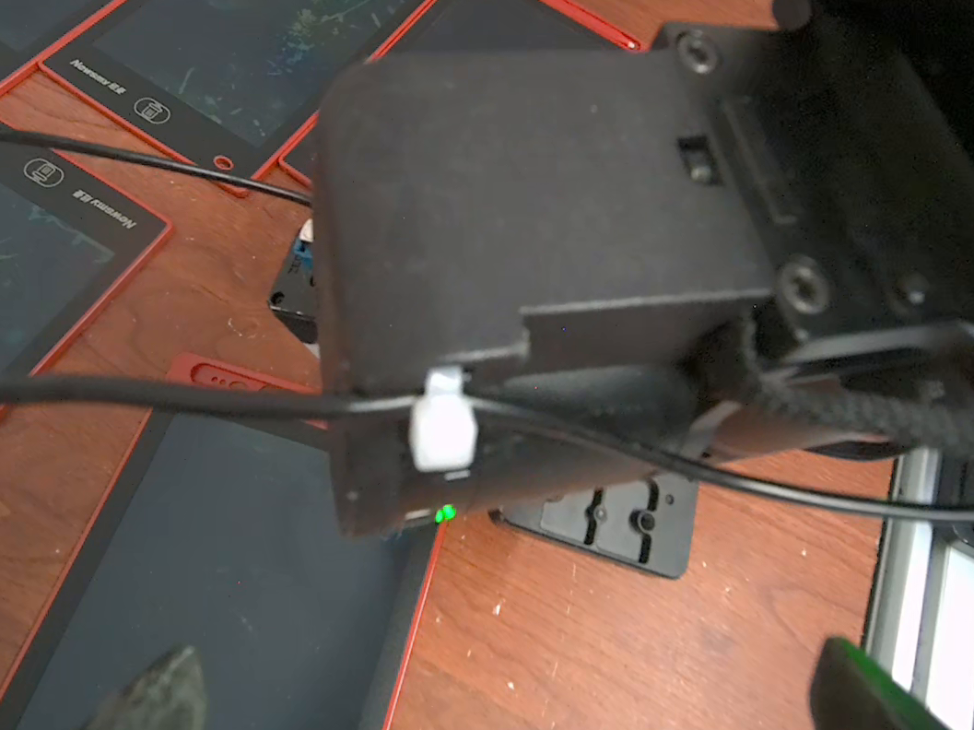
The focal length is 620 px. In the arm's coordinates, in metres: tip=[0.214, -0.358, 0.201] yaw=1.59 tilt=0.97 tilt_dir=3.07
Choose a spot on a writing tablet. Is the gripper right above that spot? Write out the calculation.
Writing tablet: at (210, 60)
Spot straight below the gripper: (460, 661)
Gap right in the picture ~ -0.157 m
Gap up in the picture ~ 0.291 m
Picture right, in the arm's axes = (cos(yaw), sin(yaw)) = (cos(1.59), sin(1.59)) = (-0.019, 1.000)
Picture up, in the arm's axes = (-sin(yaw), cos(yaw)) = (-1.000, -0.019)
Move = gap right * picture right + gap up * picture up = -0.157 * (-0.019, 1.000) + 0.291 * (-1.000, -0.019) = (-0.288, -0.163) m
Target = tip + move = (0.214, -0.358) + (-0.288, -0.163) = (-0.074, -0.521) m
Length of the move = sqrt((-0.288)**2 + (-0.163)**2) = 0.331 m
Lined up (within 0.02 m)? 0.331 >= 0.02, so no
